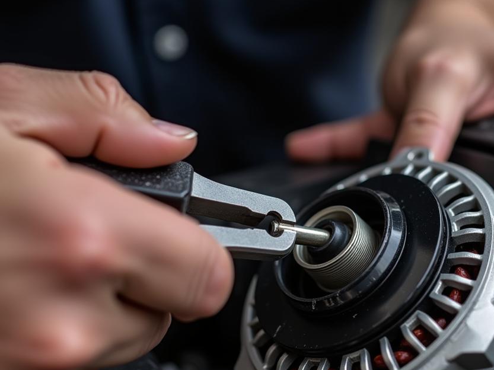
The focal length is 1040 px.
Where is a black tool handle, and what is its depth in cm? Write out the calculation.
Pixel: (151, 180)
Edge pixels: (70, 159), (191, 190)
Size in pixels = √((191 - 70)² + (190 - 159)²) = 125 px
Actual size ≈ 5.0 cm
Distance = focal length · actual size / size in pixels = 1040 · 5.0 / 125 = 41.6 cm
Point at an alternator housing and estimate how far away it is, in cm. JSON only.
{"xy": [439, 362], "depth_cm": 41.4}
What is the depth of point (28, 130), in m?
0.405
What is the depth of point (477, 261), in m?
0.440
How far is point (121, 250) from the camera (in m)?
0.368
